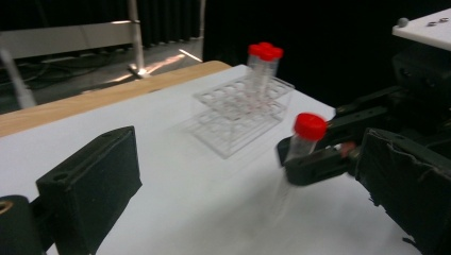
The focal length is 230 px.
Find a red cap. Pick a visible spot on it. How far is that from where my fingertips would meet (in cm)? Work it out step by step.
Where the fingertips would meet: at (245, 143), depth ≈ 11.4 cm
Red cap: at (311, 124), depth ≈ 15.0 cm
Forward = object depth - fingertip depth = 15.0 - 11.4 = 3.6 cm
Right of the fingertips ≈ 4.6 cm
Down from the fingertips ≈ -0.9 cm
Total distance = √(forward² + right² + down²) = √(3.6² + 4.6² + (-0.9)²) = 5.9 cm
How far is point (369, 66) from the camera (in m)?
0.829
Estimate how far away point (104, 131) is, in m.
0.362
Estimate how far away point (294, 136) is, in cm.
16.3
